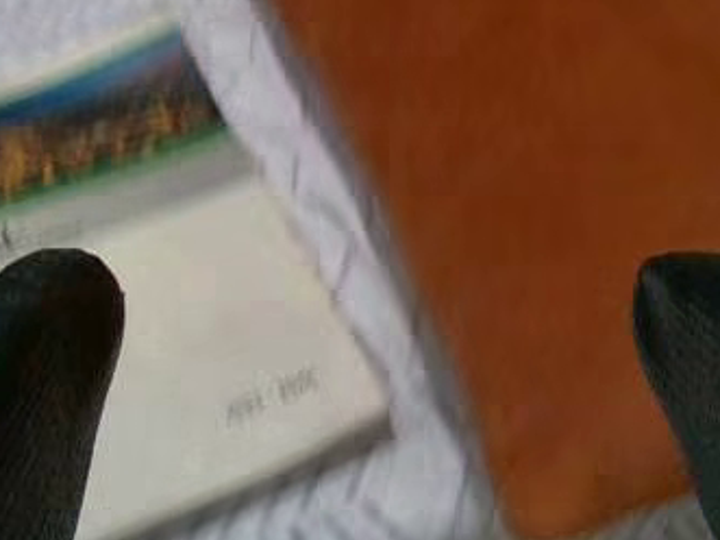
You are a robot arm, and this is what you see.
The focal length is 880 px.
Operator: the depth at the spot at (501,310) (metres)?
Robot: around 0.263 metres
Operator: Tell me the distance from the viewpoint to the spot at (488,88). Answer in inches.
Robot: around 11.8 inches
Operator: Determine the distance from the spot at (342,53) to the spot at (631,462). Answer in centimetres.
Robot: around 18.9 centimetres
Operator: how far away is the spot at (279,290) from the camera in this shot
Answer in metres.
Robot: around 0.360 metres
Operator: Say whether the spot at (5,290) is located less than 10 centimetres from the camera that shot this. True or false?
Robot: true
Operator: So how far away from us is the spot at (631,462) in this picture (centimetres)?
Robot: around 23.7 centimetres
